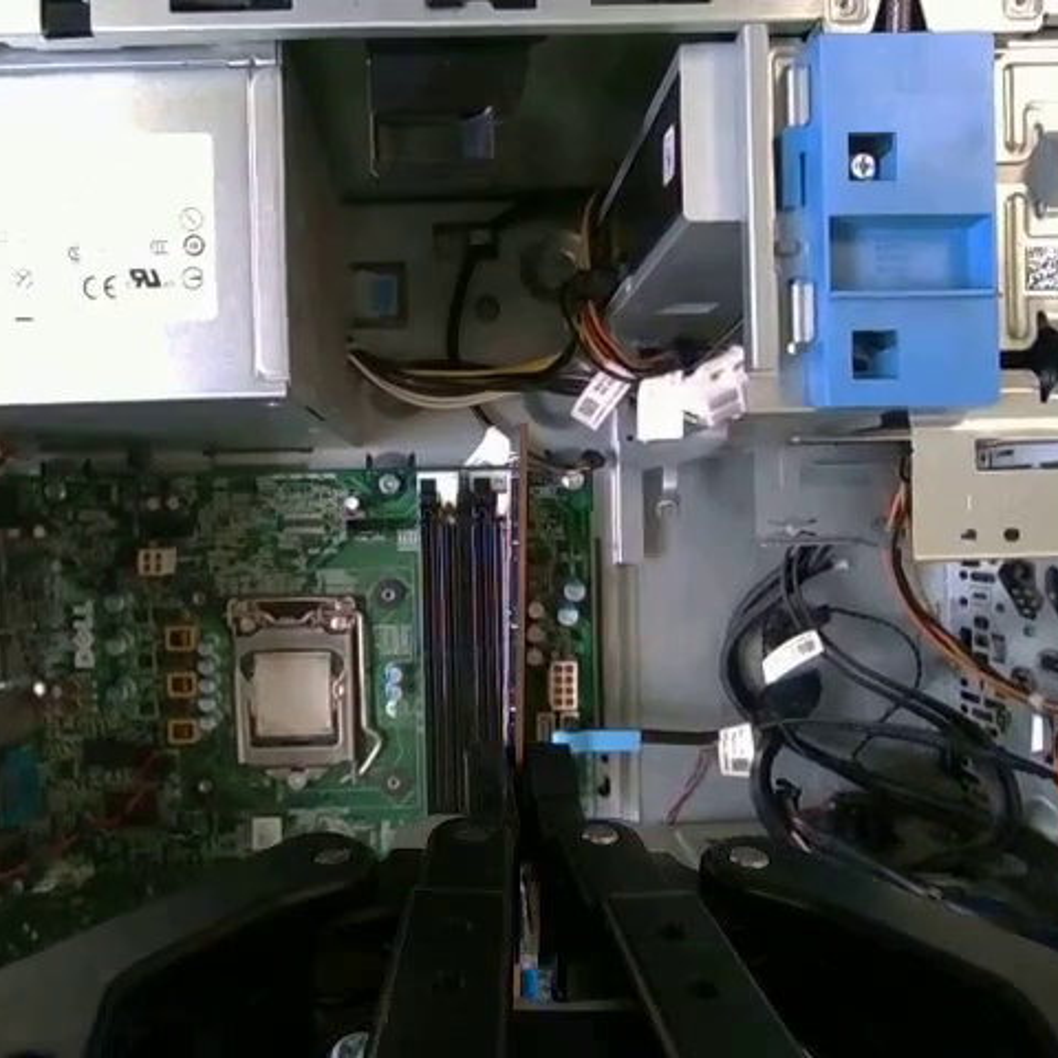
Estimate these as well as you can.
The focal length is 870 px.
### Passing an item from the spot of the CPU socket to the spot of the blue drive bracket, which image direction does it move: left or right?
right

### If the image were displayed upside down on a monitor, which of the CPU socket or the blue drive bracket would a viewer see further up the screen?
the CPU socket

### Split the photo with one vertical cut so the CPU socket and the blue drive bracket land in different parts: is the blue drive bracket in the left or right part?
right

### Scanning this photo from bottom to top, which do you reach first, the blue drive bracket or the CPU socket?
the CPU socket

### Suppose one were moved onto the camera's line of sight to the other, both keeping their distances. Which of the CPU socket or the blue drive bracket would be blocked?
the CPU socket

